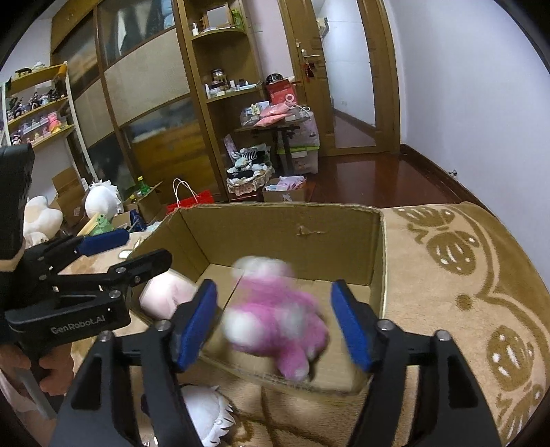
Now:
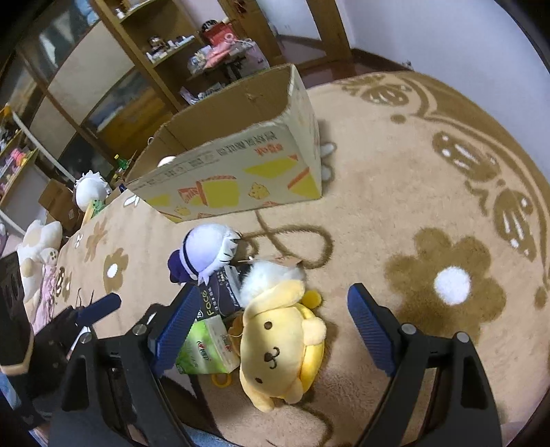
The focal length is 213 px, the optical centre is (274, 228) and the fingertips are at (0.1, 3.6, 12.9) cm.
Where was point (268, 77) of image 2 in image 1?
[337, 214]
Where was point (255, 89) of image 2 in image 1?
[313, 223]
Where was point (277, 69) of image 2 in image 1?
[354, 209]
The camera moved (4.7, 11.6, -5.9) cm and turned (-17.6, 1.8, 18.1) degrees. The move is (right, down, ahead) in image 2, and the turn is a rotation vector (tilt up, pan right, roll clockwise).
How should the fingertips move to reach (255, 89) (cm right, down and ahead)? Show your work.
In image 1: (313, 223)
Lens distortion: too large to triangulate
Estimated depth ~ 24.6 cm
Right of the camera ~ -2.6 cm
Down from the camera ~ -19.1 cm
Offset = (right, down, depth) - fingertips = (-2.6, -19.1, 24.6) - (0.1, 3.6, 12.9) = (-2.7, -22.7, 11.7) cm
If I closed now, would that point be between the fingertips? no
